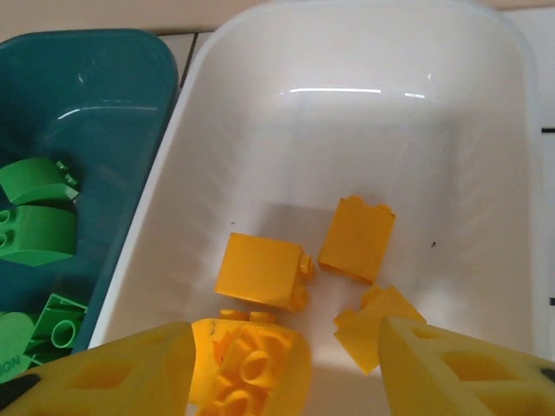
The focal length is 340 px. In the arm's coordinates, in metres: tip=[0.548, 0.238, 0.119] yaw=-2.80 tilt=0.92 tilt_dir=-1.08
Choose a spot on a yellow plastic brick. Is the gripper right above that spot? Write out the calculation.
Yellow plastic brick: at (357, 333)
Going straight down, the gripper lands at: (319, 354)
Error right in the picture: about 0.020 m
Error up in the picture: about 0.007 m
Picture right, in the arm's axes = (cos(yaw), sin(yaw)) = (cos(-2.80), sin(-2.80)) = (-0.942, -0.335)
Picture up, in the arm's axes = (-sin(yaw), cos(yaw)) = (0.335, -0.942)
Move = error right * picture right + error up * picture up = 0.020 * (-0.942, -0.335) + 0.007 * (0.335, -0.942) = (-0.016, -0.013) m
Target = tip + move = (0.548, 0.238) + (-0.016, -0.013) = (0.532, 0.225) m
Length of the move = sqrt((-0.016)^2 + (-0.013)^2) = 0.021 m
Lined up (within 0.02 m)? 0.021 >= 0.02, so no
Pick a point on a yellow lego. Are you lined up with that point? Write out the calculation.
Yellow lego: at (355, 244)
Going straight down, the gripper lands at: (319, 354)
Error right in the picture: about 0.025 m
Error up in the picture: about 0.052 m
Picture right, in the arm's axes = (cos(yaw), sin(yaw)) = (cos(-2.80), sin(-2.80)) = (-0.942, -0.335)
Picture up, in the arm's axes = (-sin(yaw), cos(yaw)) = (0.335, -0.942)
Move = error right * picture right + error up * picture up = 0.025 * (-0.942, -0.335) + 0.052 * (0.335, -0.942) = (-0.006, -0.057) m
Target = tip + move = (0.548, 0.238) + (-0.006, -0.057) = (0.542, 0.181) m
Length of the move = sqrt((-0.006)^2 + (-0.057)^2) = 0.057 m
Lined up (within 0.02 m)? 0.057 >= 0.02, so no
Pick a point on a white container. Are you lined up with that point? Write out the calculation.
White container: at (397, 104)
Going straight down, the gripper lands at: (319, 354)
Error right in the picture: about 0.061 m
Error up in the picture: about 0.148 m
Picture right, in the arm's axes = (cos(yaw), sin(yaw)) = (cos(-2.80), sin(-2.80)) = (-0.942, -0.335)
Picture up, in the arm's axes = (-sin(yaw), cos(yaw)) = (0.335, -0.942)
Move = error right * picture right + error up * picture up = 0.061 * (-0.942, -0.335) + 0.148 * (0.335, -0.942) = (-0.008, -0.160) m
Target = tip + move = (0.548, 0.238) + (-0.008, -0.160) = (0.540, 0.078) m
Length of the move = sqrt((-0.008)^2 + (-0.160)^2) = 0.160 m
Lined up (within 0.02 m)? 0.160 >= 0.02, so no
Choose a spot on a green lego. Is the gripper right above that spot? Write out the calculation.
Green lego: at (37, 234)
Going straight down, the gripper lands at: (319, 354)
Error right in the picture: about -0.173 m
Error up in the picture: about 0.073 m
Picture right, in the arm's axes = (cos(yaw), sin(yaw)) = (cos(-2.80), sin(-2.80)) = (-0.942, -0.335)
Picture up, in the arm's axes = (-sin(yaw), cos(yaw)) = (0.335, -0.942)
Move = error right * picture right + error up * picture up = -0.173 * (-0.942, -0.335) + 0.073 * (0.335, -0.942) = (0.187, -0.011) m
Target = tip + move = (0.548, 0.238) + (0.187, -0.011) = (0.735, 0.227) m
Length of the move = sqrt(0.187^2 + (-0.011)^2) = 0.187 m
Lined up (within 0.02 m)? 0.187 >= 0.02, so no
